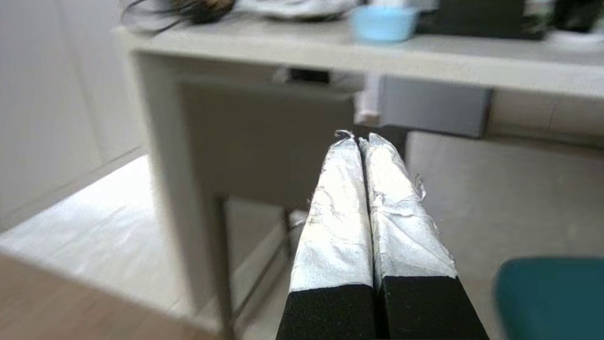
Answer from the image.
Is the distance from the camera to the spot at pixel (564, 162) smaller than the distance from the camera to the spot at pixel (580, 220)? Write 1 for yes and 0 for no.
0
i need the depth for the spot at pixel (590, 292)
(Unit: metres)
0.46 metres or so.
what is distance of the spot at pixel (584, 241) to the camera
(Unit: metres)
I'd say 1.42 metres.
The spot at pixel (9, 96) — depth? (Unit: metres)
The depth is 1.60 metres.
Quick one: depth of the spot at pixel (24, 141)? (Unit: metres)
Looks like 1.68 metres.
How much distance lies between the spot at pixel (584, 241) and the spot at pixel (580, 220), point to point? (Unit: metres)
Roughly 0.14 metres in a straight line.
For this image, determine the depth of the spot at pixel (49, 146). (Unit: metres)
I'd estimate 1.77 metres.
